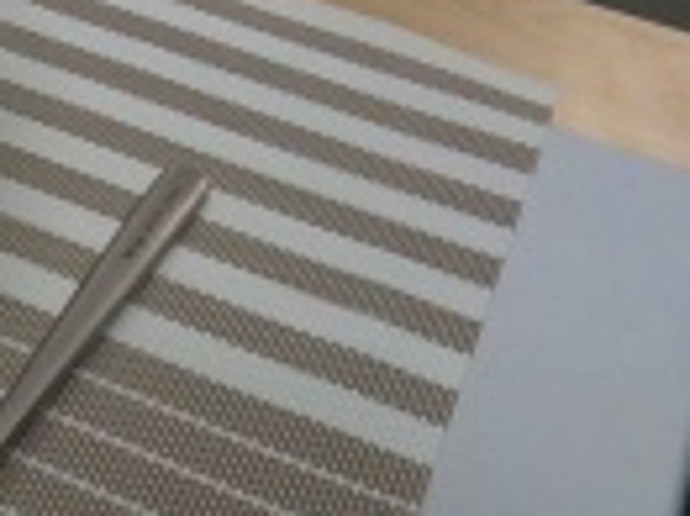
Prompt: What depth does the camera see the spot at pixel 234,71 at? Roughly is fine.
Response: About 33 centimetres.

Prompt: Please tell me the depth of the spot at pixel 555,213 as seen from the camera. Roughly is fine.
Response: About 31 centimetres.

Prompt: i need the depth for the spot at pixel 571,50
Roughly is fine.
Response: About 40 centimetres.

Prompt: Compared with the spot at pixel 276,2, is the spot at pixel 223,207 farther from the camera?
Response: No.

